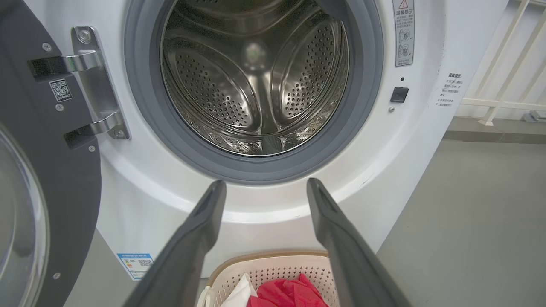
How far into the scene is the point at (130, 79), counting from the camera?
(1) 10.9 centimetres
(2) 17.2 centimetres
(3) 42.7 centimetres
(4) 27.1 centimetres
4
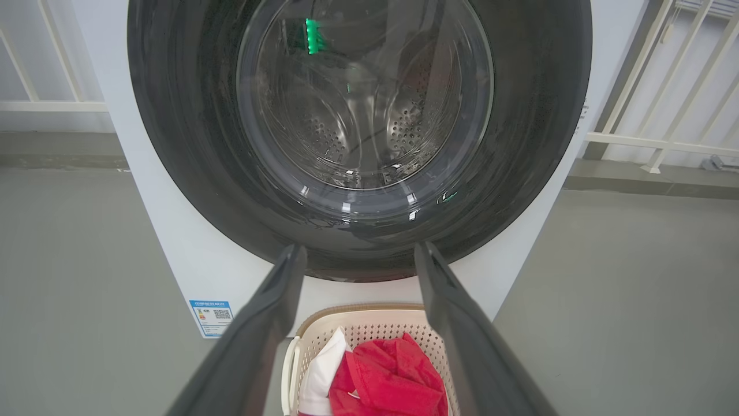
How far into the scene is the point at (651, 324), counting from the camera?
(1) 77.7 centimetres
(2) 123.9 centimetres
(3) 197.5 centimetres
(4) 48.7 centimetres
1
